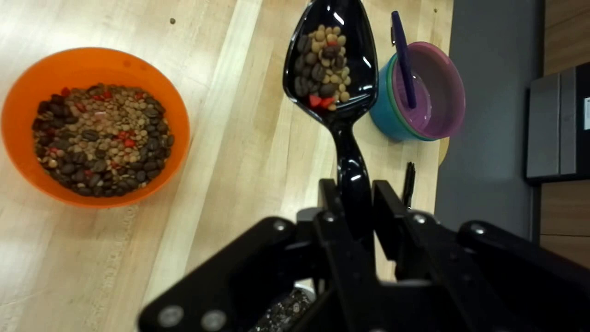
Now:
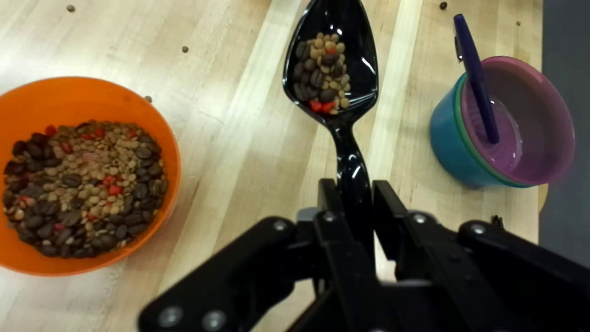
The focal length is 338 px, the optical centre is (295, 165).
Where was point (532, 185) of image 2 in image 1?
[436, 139]
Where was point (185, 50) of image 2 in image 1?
[172, 21]
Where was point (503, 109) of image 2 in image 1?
[421, 82]
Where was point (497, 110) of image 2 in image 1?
[416, 83]
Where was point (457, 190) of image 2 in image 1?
[385, 143]
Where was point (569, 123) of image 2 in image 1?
[463, 95]
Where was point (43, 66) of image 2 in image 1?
[45, 31]
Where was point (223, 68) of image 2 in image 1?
[205, 40]
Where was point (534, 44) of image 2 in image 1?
[445, 28]
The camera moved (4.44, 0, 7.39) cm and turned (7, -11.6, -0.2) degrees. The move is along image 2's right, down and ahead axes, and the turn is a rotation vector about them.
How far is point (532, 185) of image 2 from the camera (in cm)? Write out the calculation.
Same point in image 1: (436, 139)
Lens distortion: small
Without the rotation = (436, 139) rotated by (-7, 11.6, 0.2) degrees = (525, 181)
Shift in x = 525 − 532 = -7 px, too small to triangulate
Depth ≈ 28.3 cm
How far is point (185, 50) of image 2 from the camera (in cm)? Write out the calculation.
Same point in image 1: (172, 21)
Lens distortion: small
Without the rotation = (172, 21) rotated by (-7, 11.6, 0.2) degrees = (249, 73)
Shift in x = 249 − 185 = 64 px
Pixels from centre = 249 − 295 = -46 px
Depth = (focal length × move right − pixels from centre × move ahead) ÷ shift = (338 × 4.44 − (-46) × 7.39) ÷ 64 = (1500.72 − (-339.94)) ÷ 64 = 1840.66 ÷ 64 = 28.8 cm
